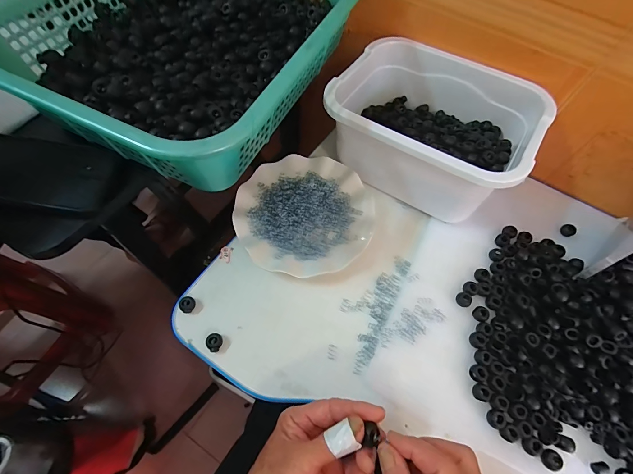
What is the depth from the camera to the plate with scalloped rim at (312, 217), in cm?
42.7
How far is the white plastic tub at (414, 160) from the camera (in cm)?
43.1
